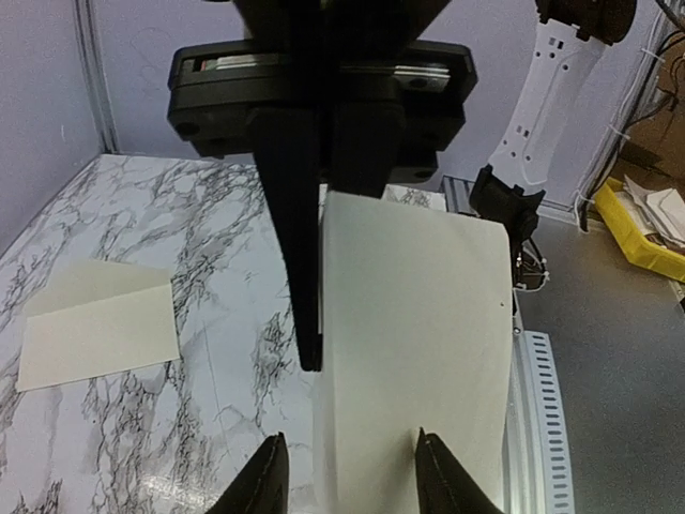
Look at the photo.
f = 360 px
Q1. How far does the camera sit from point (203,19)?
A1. 48.5 centimetres

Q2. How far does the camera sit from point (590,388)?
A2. 36.7 centimetres

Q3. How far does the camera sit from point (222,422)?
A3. 30.9 centimetres

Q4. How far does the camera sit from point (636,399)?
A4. 35.4 centimetres

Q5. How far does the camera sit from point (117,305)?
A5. 38.0 centimetres

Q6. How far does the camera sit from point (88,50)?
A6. 49.8 centimetres

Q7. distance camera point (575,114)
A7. 51.3 centimetres

